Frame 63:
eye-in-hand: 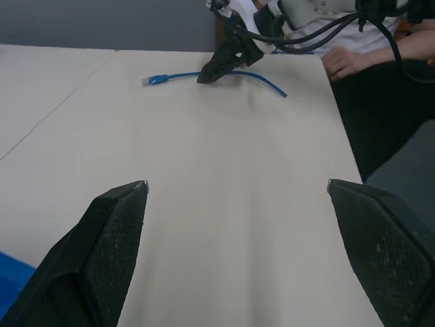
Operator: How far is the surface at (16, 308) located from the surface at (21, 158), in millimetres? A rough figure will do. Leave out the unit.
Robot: 340
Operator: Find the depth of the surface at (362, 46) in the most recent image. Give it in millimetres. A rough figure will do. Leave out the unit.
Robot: 841
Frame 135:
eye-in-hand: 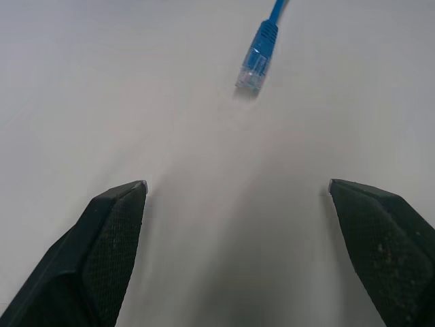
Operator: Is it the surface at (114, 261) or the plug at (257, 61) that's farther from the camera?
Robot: plug at (257, 61)
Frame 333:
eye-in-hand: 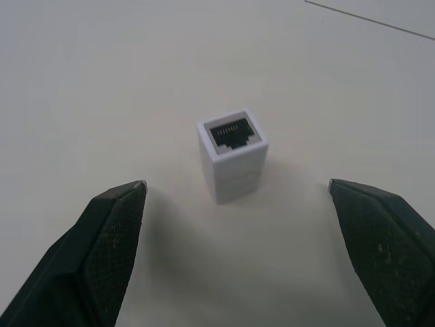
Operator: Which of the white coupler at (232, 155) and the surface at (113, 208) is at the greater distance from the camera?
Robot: white coupler at (232, 155)
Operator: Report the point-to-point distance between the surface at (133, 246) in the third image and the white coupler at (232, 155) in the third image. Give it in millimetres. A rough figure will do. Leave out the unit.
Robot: 43
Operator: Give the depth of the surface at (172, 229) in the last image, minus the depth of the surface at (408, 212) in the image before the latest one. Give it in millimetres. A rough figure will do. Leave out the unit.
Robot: 41
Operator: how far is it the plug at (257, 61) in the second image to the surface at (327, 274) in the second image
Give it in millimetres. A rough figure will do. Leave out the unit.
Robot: 100
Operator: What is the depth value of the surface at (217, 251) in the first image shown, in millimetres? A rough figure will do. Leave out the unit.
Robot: 223
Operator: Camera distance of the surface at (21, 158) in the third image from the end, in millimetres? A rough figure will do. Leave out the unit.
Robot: 324
